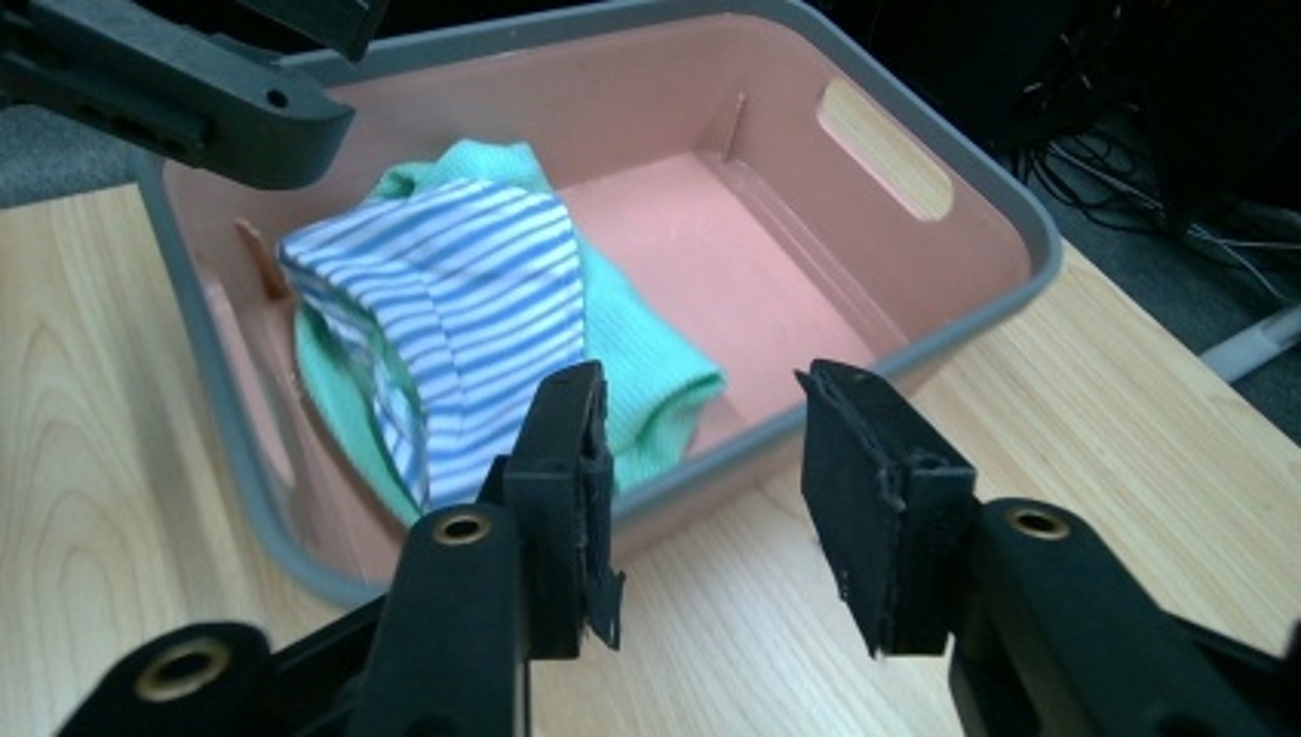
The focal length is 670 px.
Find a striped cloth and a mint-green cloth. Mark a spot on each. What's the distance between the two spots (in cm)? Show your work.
Striped cloth: at (437, 274), depth ≈ 25.7 cm
Mint-green cloth: at (667, 379), depth ≈ 23.9 cm
Gap in the image plane ≈ 9.7 cm
Depth gap = 25.7 − 23.9 = 1.8 cm
Straight-line distance = √(gap in the image plane² + depth gap²) = √(9.7² + 1.8²) = 9.9 cm
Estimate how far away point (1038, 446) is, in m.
0.294
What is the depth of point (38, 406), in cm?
23.8
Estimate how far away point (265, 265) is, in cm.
25.9
